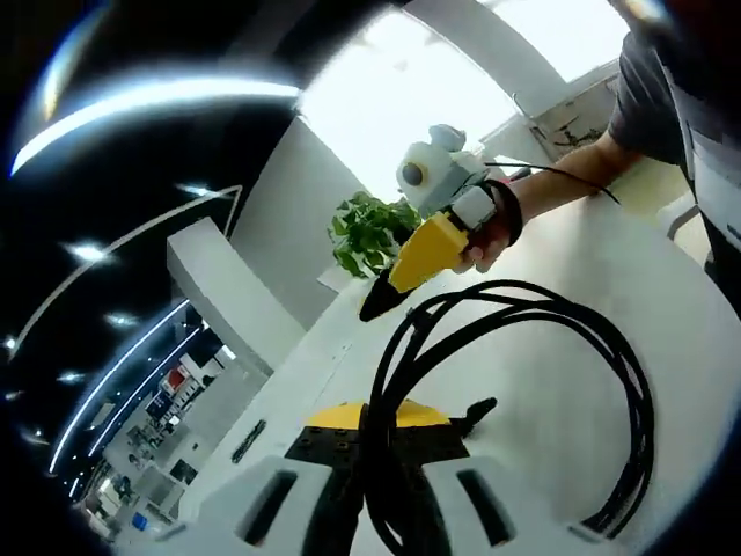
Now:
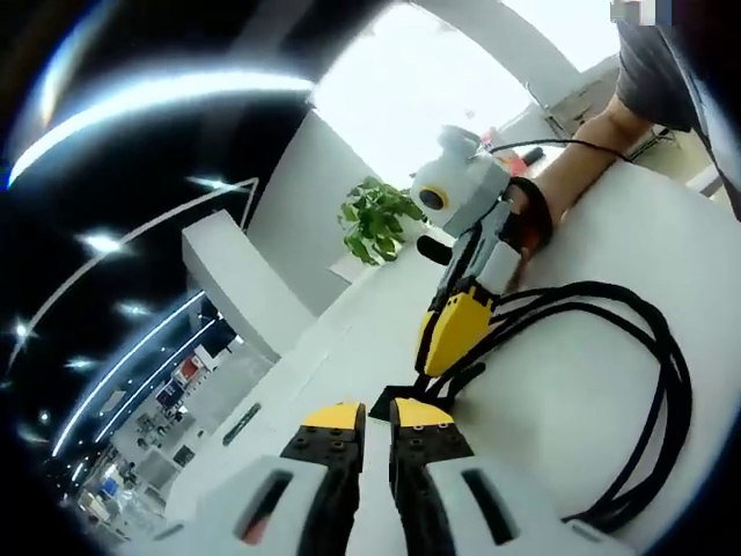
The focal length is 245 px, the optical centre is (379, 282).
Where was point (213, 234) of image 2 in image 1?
[198, 242]
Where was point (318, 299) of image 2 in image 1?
[307, 310]
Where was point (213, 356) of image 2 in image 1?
[200, 365]
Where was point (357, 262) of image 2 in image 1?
[345, 273]
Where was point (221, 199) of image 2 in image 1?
[206, 207]
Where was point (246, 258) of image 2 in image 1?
[231, 267]
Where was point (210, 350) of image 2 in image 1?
[196, 359]
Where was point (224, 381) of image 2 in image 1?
[216, 394]
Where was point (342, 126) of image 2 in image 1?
[327, 135]
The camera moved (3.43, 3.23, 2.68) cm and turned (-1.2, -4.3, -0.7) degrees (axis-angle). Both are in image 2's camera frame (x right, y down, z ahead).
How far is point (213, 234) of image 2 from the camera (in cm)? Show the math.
Match in image 1: (198, 242)
Lens distortion: too large to triangulate
Depth ~ 253.3 cm
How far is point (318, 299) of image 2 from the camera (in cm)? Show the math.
Match in image 1: (307, 310)
Lens distortion: small
Without the rotation = (307, 310) rotated by (1.2, 4.3, 0.7) degrees = (326, 304)
Disparity in x = 326 - 318 = 8 px, too small to triangulate
Depth ~ 383.2 cm
